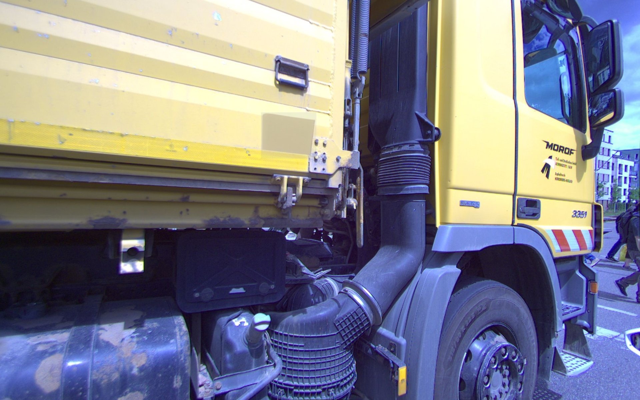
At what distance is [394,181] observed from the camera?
1.61 m

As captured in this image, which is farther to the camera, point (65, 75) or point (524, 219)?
point (524, 219)

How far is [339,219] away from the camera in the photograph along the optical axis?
8.52ft

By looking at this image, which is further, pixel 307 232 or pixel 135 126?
pixel 307 232

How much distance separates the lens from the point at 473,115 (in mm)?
1613

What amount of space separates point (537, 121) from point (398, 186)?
1115 mm

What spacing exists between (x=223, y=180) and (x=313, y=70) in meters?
0.51

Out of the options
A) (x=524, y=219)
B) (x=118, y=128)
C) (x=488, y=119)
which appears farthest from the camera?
(x=524, y=219)

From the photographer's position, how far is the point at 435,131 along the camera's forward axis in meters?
1.54

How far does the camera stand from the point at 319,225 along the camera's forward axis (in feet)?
9.23

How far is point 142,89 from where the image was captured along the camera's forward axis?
1.22 meters

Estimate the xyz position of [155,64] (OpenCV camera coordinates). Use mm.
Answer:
(-628, -498, 1232)

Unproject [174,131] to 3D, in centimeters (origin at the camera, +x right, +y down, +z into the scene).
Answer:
(-58, -27, 129)

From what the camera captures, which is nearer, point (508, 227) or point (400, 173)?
point (400, 173)

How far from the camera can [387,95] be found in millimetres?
1777

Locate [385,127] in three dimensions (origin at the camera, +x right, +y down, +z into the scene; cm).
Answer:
(38, -43, 196)

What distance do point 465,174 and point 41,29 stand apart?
1759 millimetres

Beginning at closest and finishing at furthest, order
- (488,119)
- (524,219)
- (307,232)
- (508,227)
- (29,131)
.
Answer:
(29,131), (488,119), (508,227), (524,219), (307,232)

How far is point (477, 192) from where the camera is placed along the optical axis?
1.78 m

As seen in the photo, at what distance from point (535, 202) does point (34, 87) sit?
7.97ft

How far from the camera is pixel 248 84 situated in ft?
3.65

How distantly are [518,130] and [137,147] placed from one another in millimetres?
1931

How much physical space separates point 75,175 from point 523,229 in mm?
2287
